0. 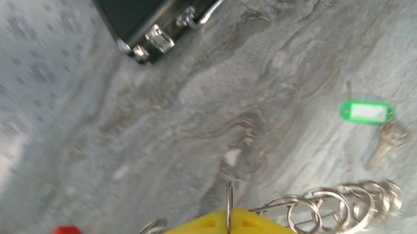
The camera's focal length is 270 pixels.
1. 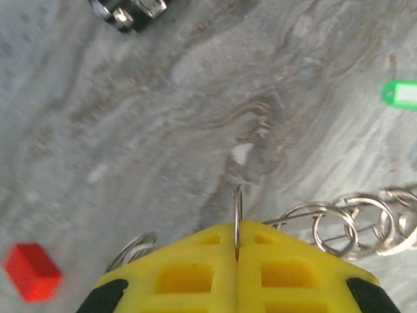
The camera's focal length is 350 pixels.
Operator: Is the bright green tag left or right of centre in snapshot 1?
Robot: right
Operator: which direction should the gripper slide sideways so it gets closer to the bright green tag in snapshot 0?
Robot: right
